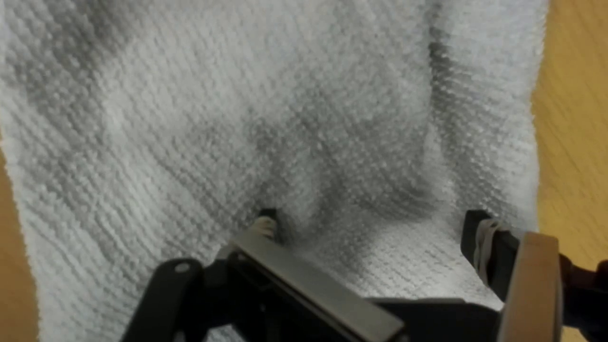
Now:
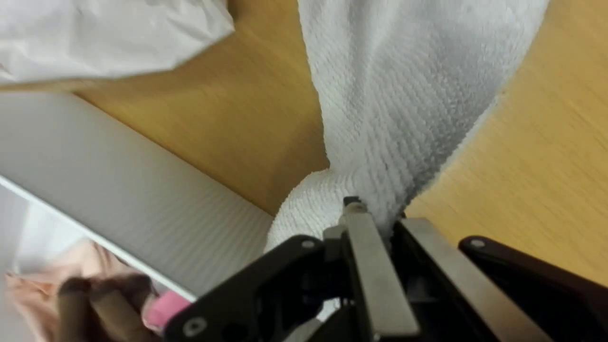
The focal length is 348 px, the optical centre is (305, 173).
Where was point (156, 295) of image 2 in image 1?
out of view
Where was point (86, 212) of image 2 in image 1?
out of view
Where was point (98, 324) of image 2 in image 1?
out of view
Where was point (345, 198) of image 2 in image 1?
moved
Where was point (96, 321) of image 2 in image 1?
out of view
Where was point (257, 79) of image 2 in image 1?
out of view
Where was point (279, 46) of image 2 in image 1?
out of view
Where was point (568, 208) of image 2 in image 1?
out of view
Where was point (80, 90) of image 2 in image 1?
out of view
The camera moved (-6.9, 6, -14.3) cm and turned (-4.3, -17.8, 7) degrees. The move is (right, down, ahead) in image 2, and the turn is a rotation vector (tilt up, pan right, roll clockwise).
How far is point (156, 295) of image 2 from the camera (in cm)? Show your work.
Same point in image 1: out of view, so can't triangulate
Estimated depth ≈ 37.7 cm
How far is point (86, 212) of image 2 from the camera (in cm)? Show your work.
Same point in image 1: out of view, so can't triangulate
Estimated depth ≈ 21.8 cm
